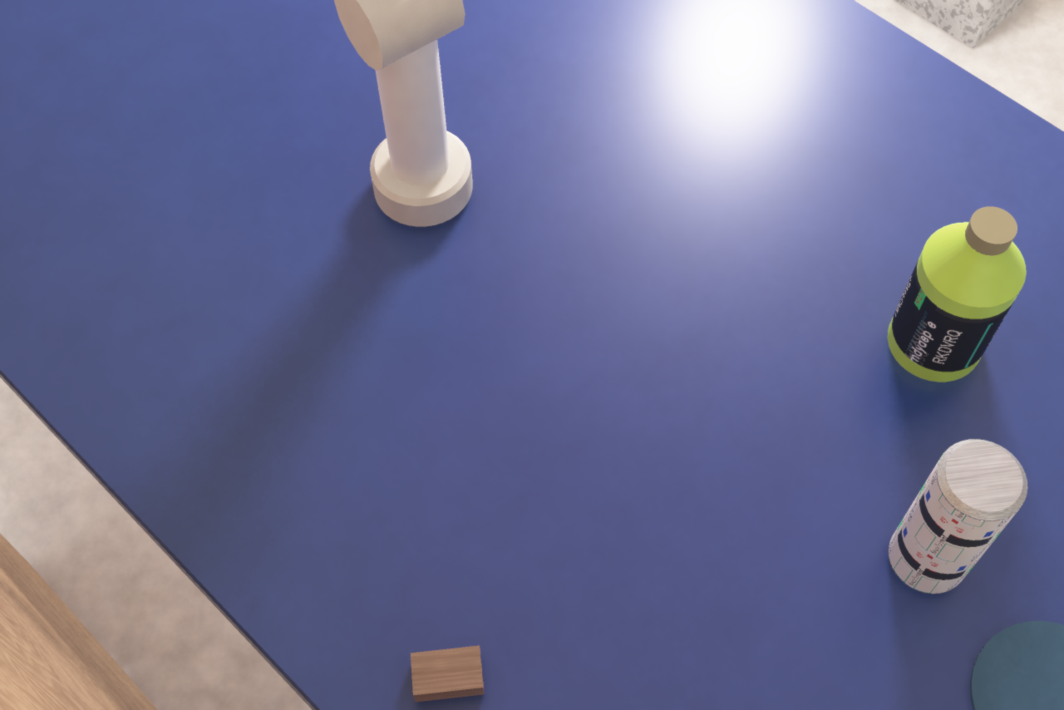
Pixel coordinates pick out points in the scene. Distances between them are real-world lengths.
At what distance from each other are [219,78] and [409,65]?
288 millimetres

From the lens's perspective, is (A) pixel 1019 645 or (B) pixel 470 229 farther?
(B) pixel 470 229

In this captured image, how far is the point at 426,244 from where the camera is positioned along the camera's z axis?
101.5 centimetres

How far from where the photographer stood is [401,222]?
1.019m

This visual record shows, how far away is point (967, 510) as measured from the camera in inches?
29.76

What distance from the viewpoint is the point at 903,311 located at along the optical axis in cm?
92.4

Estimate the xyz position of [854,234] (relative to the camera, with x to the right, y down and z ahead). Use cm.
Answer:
(25.4, -9.4, 101.6)

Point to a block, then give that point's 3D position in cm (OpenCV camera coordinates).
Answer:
[446,673], at (-5.5, 20.4, 82.7)

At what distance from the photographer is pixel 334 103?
1088 millimetres

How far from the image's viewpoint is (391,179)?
1003mm

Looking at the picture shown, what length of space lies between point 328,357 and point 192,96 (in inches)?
11.40

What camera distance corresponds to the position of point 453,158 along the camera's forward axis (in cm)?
101.3

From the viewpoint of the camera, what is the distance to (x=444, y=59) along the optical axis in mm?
1111

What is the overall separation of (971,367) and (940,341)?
54mm

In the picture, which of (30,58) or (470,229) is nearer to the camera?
(470,229)

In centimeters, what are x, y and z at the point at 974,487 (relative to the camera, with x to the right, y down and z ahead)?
(26.1, 7.8, 76.1)

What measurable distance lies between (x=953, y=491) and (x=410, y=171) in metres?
0.465
